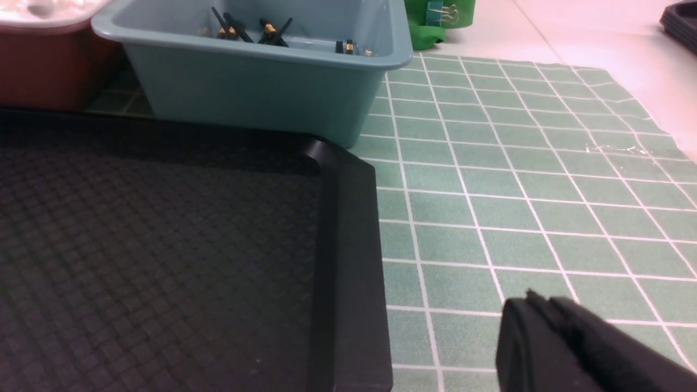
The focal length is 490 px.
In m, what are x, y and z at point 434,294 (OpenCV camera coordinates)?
(0.045, 0.054, 0.294)

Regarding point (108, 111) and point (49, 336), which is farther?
point (108, 111)

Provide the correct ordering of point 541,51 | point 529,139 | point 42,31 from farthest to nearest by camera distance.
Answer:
point 541,51 → point 529,139 → point 42,31

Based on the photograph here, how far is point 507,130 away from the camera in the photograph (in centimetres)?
46.6

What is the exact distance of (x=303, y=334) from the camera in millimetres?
258

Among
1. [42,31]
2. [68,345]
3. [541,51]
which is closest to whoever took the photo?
[68,345]

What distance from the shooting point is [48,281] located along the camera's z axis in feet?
0.888

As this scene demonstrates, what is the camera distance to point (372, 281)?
0.260 m

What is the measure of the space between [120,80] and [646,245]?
1.512 feet

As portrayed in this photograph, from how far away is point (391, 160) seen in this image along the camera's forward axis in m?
0.409

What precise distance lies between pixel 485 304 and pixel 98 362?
0.675ft

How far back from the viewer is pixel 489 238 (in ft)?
1.112

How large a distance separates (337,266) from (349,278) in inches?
0.42

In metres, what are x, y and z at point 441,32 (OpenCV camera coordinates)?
(0.104, -0.216, 0.620)

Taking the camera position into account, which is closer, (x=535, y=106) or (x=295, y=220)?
(x=295, y=220)

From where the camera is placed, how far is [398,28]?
0.393 m

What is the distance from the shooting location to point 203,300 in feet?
0.882

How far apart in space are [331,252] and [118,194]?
15.8cm

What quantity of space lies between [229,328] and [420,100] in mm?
326

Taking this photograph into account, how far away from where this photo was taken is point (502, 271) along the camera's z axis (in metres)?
0.314

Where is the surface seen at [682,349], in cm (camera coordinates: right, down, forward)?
(18.0, 8.1, 27.6)

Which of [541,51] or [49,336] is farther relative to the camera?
[541,51]

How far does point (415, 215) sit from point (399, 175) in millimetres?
51
